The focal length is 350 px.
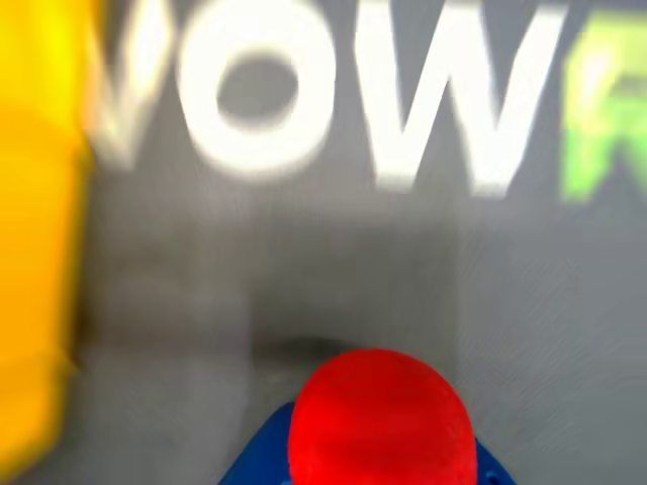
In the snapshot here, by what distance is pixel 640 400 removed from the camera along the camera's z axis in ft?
0.353
